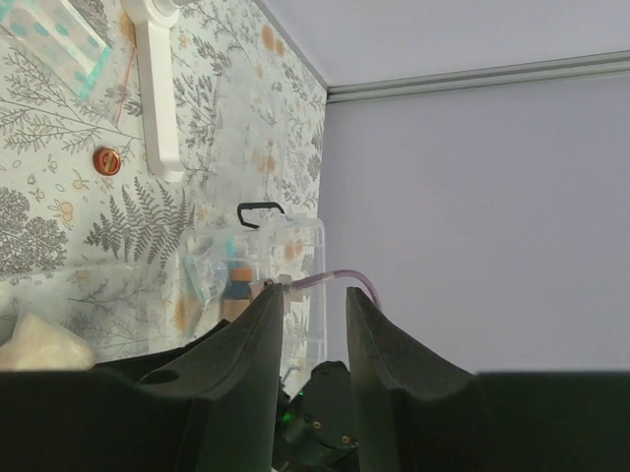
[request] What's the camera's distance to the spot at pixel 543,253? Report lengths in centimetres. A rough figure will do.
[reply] 77 cm
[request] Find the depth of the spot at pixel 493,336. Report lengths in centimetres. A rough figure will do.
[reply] 79 cm
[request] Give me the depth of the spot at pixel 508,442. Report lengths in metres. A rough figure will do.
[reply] 0.03 m
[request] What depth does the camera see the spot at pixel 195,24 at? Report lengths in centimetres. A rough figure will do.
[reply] 52 cm
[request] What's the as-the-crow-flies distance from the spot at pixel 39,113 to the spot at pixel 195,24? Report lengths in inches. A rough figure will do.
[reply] 10 in
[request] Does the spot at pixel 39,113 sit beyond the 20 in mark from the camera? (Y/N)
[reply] N
